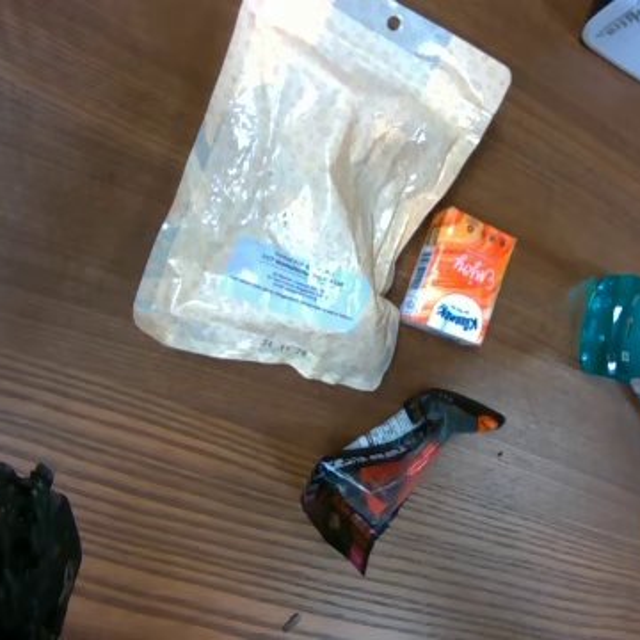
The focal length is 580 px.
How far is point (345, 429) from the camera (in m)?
0.36
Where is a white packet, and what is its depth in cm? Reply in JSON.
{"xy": [356, 100], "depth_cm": 32.4}
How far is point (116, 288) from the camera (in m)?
0.31
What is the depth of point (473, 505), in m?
0.40
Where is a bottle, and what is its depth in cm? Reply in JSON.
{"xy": [637, 304], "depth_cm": 38.4}
